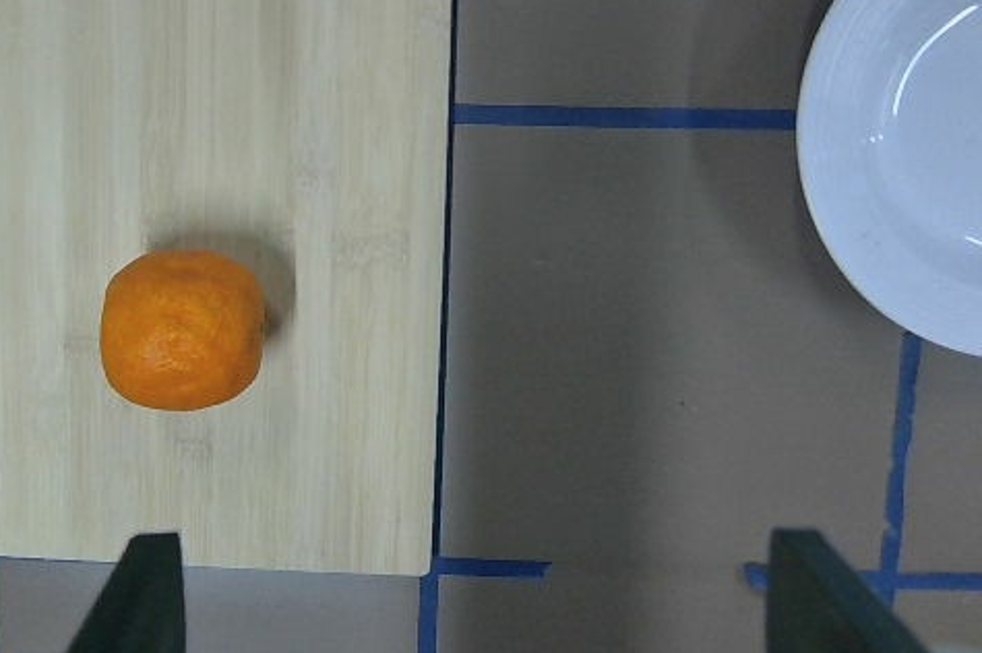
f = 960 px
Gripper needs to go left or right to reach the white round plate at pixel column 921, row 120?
Right
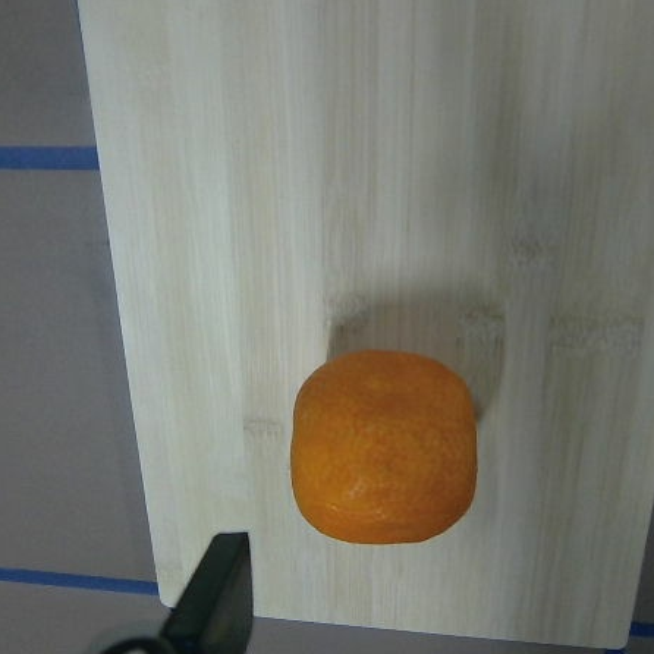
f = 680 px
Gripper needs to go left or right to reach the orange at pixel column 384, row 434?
Left
